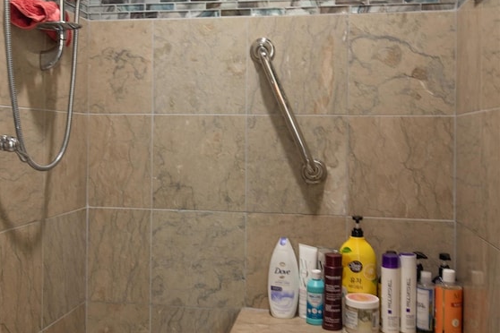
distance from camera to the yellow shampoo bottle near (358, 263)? 1.80 m.
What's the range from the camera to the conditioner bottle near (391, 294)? 1.75 m.
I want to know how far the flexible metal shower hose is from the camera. 1.42 m.
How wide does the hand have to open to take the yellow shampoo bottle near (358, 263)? 0.10 m.
